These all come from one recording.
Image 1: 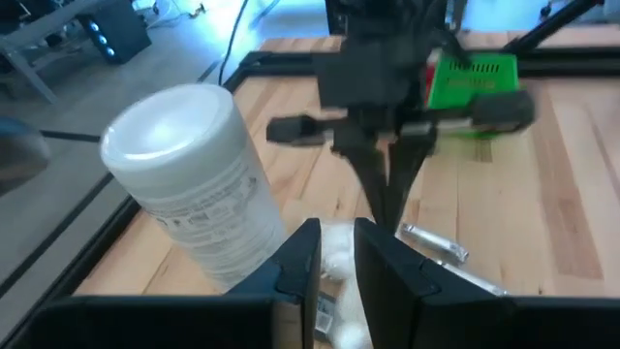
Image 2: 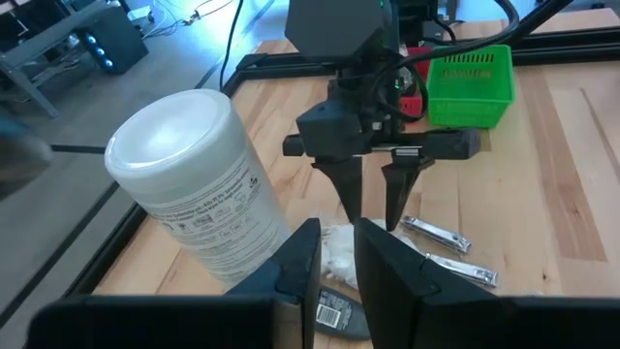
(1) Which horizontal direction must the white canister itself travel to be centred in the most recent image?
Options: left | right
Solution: right
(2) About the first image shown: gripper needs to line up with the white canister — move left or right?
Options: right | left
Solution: left
